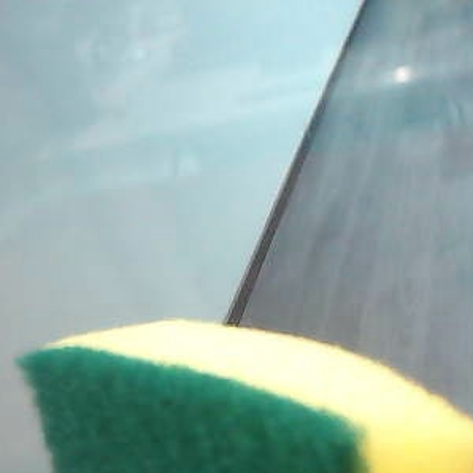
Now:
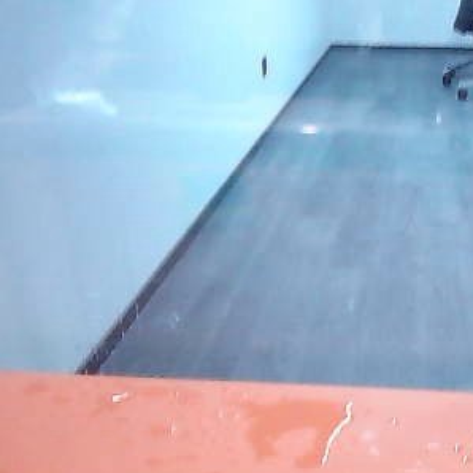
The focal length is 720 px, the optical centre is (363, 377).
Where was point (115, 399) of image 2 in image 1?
out of view
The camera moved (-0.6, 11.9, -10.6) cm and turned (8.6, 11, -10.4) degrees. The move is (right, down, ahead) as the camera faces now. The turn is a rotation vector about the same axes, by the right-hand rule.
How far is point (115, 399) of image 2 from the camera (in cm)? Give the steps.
Same point in image 1: out of view, so can't triangulate
Depth ≈ 48.9 cm
